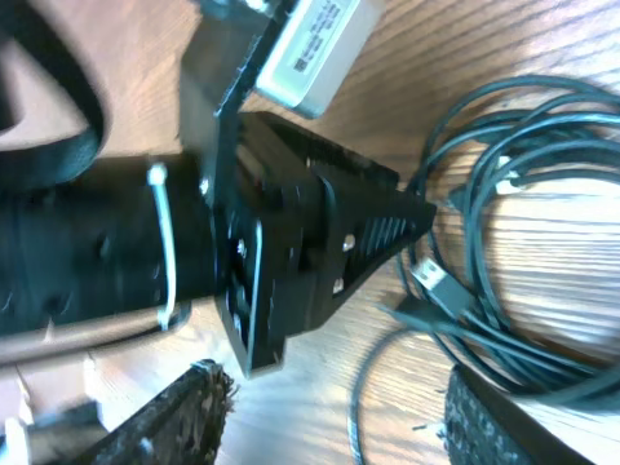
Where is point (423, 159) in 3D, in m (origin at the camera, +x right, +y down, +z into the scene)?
(0.058, -0.038, 0.212)

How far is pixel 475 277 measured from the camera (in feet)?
0.639

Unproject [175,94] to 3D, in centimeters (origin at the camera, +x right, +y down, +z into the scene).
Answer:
(-13.3, -13.6, 42.3)

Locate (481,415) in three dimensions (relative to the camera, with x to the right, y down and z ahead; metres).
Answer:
(0.030, 0.032, 0.072)

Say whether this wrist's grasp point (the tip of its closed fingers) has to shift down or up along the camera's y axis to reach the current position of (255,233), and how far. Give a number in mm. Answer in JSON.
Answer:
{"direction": "up", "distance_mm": 34}

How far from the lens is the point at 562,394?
16.7 cm

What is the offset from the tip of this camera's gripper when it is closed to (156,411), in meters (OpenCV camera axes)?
(-0.032, -0.005, -0.024)

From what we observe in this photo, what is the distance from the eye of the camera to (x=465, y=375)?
84mm

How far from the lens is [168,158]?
147 mm

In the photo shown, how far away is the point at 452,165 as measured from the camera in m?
0.201

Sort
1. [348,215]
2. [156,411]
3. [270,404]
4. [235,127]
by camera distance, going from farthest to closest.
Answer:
[270,404], [348,215], [235,127], [156,411]

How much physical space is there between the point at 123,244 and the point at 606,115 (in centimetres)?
17.2

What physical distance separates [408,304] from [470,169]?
0.080 meters

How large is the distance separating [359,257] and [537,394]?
0.100 metres

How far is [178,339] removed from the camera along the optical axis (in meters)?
0.483

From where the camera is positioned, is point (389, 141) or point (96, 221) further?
point (389, 141)

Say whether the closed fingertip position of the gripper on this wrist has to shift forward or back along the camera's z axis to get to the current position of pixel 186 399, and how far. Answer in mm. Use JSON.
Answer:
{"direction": "back", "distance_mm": 19}

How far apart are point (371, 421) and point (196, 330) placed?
23.9 cm

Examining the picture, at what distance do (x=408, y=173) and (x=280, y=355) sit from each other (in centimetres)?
12.3

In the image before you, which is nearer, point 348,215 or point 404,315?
point 348,215

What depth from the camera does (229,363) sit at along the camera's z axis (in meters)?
0.399

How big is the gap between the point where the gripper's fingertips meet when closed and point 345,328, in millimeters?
182

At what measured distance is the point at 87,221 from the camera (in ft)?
0.408

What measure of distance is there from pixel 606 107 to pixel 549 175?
0.032 meters

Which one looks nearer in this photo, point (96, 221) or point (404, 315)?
point (96, 221)

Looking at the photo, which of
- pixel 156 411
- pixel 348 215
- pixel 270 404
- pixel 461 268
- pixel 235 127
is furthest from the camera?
pixel 270 404

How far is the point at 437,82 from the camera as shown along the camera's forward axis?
0.202 m
